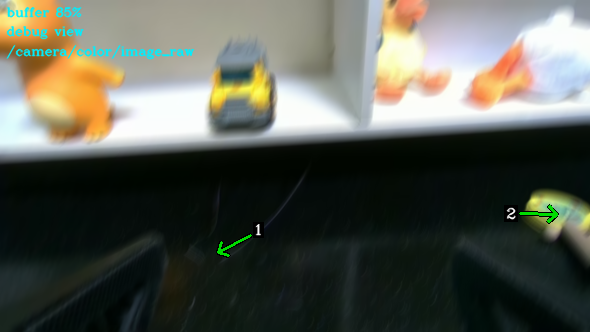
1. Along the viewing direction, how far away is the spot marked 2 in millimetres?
286 mm, roughly.
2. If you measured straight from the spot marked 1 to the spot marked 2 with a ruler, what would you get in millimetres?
I get 328 mm.
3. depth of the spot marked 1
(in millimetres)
Somewhere near 286 mm.
